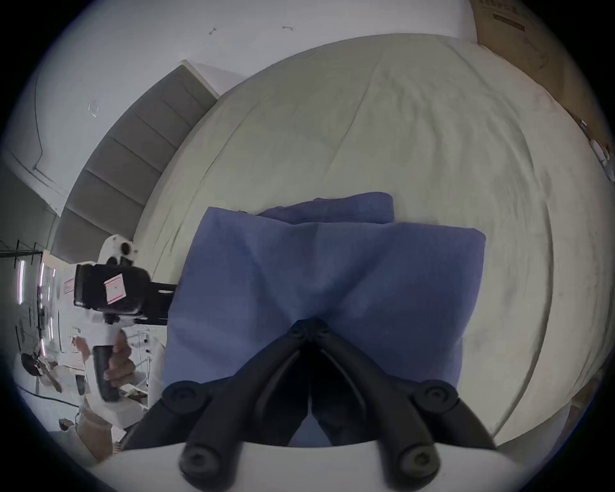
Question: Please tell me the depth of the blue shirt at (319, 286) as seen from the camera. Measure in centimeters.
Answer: around 12.2 centimeters

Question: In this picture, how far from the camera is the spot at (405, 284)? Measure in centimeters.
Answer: around 10.2 centimeters

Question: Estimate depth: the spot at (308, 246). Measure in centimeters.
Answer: around 13.0 centimeters

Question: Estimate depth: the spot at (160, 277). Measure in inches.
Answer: around 9.9 inches

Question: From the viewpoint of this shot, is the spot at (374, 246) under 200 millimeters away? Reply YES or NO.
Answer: YES

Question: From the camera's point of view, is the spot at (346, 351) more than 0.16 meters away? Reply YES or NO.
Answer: NO

